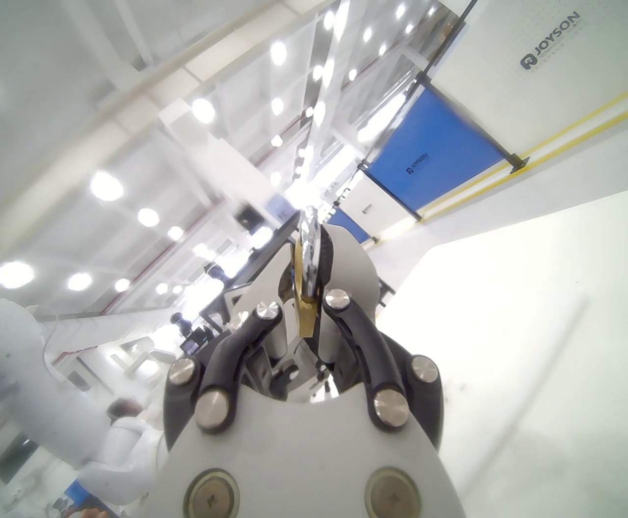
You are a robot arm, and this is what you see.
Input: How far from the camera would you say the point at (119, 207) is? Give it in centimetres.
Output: 324.9 centimetres
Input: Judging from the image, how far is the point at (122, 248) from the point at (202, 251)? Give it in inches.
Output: 73.2 inches
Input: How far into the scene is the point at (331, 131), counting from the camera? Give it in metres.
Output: 5.321 metres
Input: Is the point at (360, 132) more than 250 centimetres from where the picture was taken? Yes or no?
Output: yes
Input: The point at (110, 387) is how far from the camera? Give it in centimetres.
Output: 429.0 centimetres
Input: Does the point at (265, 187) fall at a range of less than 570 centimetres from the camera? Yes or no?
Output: yes
